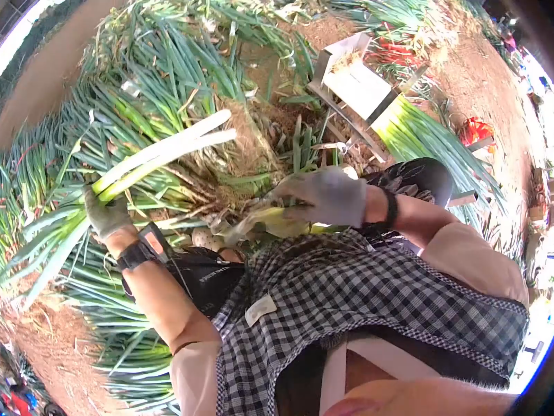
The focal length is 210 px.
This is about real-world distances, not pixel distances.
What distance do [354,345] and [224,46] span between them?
4.152 feet

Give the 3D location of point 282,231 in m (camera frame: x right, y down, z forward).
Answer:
(0.016, 0.069, 0.641)

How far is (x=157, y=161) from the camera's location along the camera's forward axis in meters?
0.33

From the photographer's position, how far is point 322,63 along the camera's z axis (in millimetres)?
577

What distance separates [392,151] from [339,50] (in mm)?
422

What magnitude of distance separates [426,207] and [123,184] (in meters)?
0.53

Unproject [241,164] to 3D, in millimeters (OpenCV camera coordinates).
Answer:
(-125, -157, 747)

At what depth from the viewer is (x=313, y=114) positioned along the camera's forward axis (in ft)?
2.84

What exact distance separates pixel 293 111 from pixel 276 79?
192 millimetres

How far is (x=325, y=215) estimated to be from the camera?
0.29 m

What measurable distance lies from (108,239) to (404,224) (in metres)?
0.48

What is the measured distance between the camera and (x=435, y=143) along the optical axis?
0.61 metres

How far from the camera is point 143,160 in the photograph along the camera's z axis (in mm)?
312

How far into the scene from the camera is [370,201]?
27.1 centimetres

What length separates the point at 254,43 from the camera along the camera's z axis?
87.4 cm

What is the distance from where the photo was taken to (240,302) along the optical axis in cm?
38.9

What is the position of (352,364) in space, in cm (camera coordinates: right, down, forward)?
(7.5, 14.3, 14.8)

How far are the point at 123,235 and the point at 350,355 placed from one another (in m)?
0.36
